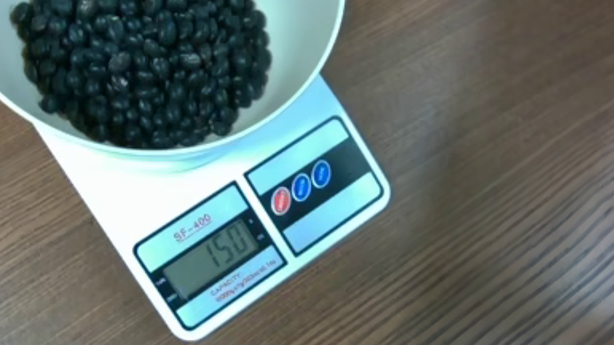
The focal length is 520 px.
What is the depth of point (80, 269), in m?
0.29
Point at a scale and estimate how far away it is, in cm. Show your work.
Position in the image: (217, 227)
Opposite edges: (112, 241), (332, 93)
Span in the image = sqrt((332 - 112)^2 + (241 - 93)^2) = 265 px
Actual span ≈ 15.0 cm
Depth = focal length * actual span / span in the image = 520 * 15.0 / 265 = 29.4 cm
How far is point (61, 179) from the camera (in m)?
0.29
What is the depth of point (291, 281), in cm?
30.6
